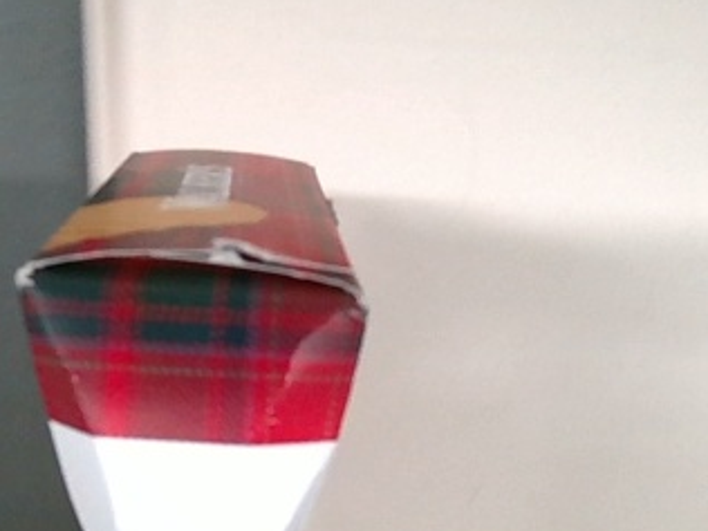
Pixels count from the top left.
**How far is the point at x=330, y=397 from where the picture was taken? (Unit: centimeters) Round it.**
Estimated at 11 centimeters.

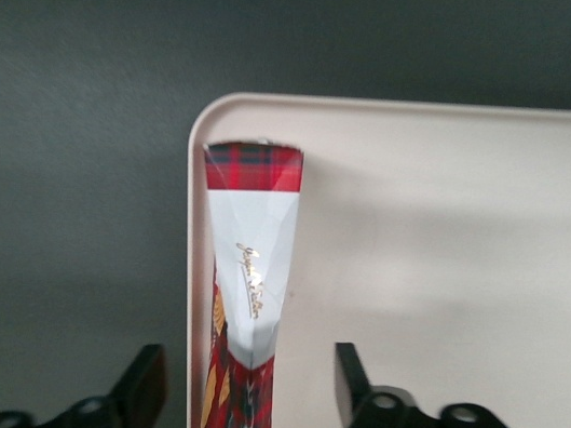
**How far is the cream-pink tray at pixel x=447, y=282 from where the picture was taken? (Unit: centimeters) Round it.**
Estimated at 28 centimeters.

